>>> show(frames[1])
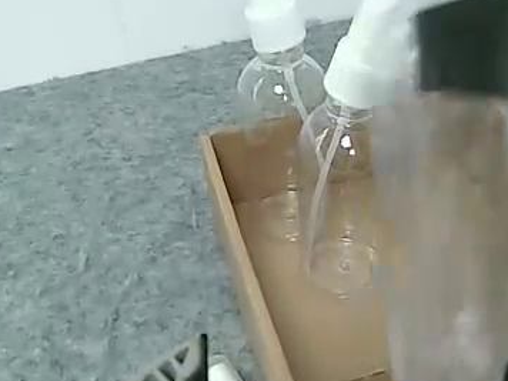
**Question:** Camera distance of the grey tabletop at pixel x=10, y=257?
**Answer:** The grey tabletop at pixel x=10, y=257 appears at a camera distance of 34.6 cm.

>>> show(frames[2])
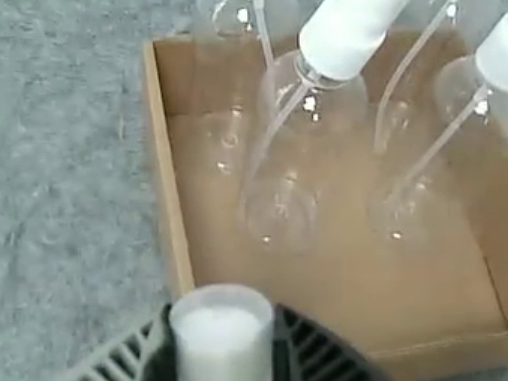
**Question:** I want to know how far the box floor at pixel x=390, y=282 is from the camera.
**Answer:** The box floor at pixel x=390, y=282 appears at a camera distance of 30.2 cm.

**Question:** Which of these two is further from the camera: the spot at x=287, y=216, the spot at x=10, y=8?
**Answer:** Between the spot at x=287, y=216 and the spot at x=10, y=8, the one lying at greater depth is the spot at x=10, y=8.

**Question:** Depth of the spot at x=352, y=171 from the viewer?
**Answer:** The distance from the camera to the spot at x=352, y=171 is 33.4 cm.

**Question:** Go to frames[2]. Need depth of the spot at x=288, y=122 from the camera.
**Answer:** From the lens, the spot at x=288, y=122 is about 24.5 cm away.

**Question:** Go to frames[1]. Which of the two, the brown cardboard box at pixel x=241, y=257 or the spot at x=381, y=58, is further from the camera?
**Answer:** Comparing the brown cardboard box at pixel x=241, y=257 with the spot at x=381, y=58, the object at greater depth is the brown cardboard box at pixel x=241, y=257.

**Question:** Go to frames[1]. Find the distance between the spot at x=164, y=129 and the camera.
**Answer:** The estimated depth of the spot at x=164, y=129 from the camera is 42.3 cm.

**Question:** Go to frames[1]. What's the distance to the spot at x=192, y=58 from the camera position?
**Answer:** The spot at x=192, y=58 sits 48.8 cm from the camera.

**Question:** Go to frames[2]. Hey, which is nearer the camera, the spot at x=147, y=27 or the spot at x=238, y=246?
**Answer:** Between the spot at x=238, y=246 and the spot at x=147, y=27, the nearer to the camera turns out to be the spot at x=238, y=246.

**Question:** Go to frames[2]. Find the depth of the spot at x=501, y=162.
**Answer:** The spot at x=501, y=162 has a depth from the camera of 30.2 cm.

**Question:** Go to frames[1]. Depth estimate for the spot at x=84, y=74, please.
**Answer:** The spot at x=84, y=74 lies at roughly 47.9 cm from the camera.

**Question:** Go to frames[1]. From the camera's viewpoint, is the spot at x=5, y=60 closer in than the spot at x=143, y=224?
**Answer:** No.

